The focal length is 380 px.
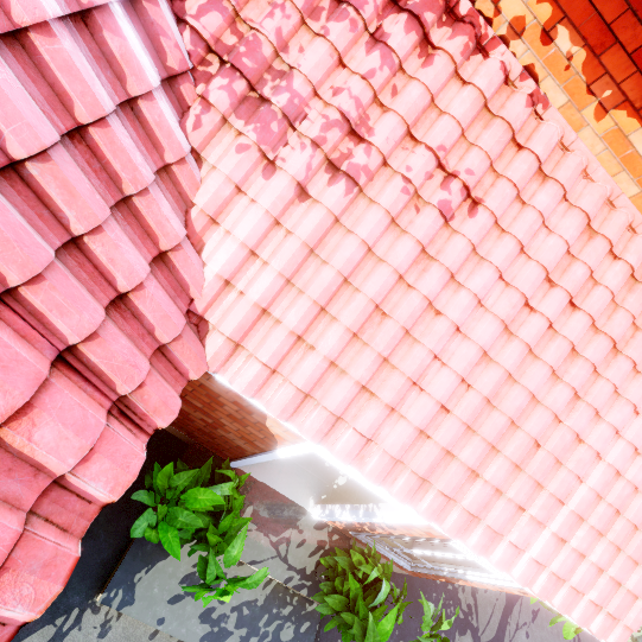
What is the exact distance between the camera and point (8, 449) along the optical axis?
165cm

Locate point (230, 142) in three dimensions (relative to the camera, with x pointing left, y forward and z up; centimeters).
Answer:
(61, 253, 120)

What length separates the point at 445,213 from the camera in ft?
9.50

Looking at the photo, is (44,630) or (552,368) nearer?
(552,368)

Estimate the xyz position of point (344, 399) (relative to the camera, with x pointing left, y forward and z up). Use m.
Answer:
(-0.18, 2.98, -0.61)

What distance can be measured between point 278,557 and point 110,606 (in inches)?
83.5

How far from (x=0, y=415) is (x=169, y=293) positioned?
111 centimetres

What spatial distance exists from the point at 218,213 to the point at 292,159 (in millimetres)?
624

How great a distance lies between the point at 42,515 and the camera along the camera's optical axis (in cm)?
182

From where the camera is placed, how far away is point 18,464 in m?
1.70

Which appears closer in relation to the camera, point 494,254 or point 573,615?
point 494,254

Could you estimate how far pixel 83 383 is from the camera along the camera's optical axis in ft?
6.41

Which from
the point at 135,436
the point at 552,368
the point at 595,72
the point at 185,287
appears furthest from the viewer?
the point at 552,368

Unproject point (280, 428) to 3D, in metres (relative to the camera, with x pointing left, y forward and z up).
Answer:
(0.43, 3.94, -1.12)

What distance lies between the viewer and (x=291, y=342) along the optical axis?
111 inches

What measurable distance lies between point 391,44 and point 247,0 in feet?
3.22

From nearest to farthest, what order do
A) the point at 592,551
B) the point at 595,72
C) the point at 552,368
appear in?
the point at 595,72
the point at 552,368
the point at 592,551

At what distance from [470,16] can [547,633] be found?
11.3 m

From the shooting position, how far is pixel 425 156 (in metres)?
2.79

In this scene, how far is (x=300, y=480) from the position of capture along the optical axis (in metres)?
6.07

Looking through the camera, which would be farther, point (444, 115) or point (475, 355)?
point (475, 355)

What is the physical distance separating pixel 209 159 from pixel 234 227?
47cm

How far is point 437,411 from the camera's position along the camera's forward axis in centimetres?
323
